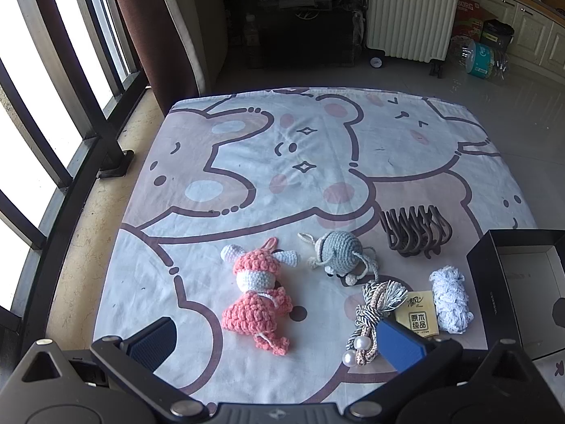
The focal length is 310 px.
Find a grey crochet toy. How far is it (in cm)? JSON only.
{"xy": [338, 256], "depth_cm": 33.8}
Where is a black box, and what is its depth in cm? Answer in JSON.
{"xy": [521, 271], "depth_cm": 32.2}
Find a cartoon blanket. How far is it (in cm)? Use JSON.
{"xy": [246, 168], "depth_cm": 43.7}
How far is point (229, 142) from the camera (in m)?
0.468
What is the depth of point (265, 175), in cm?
42.9
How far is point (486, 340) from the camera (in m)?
0.298
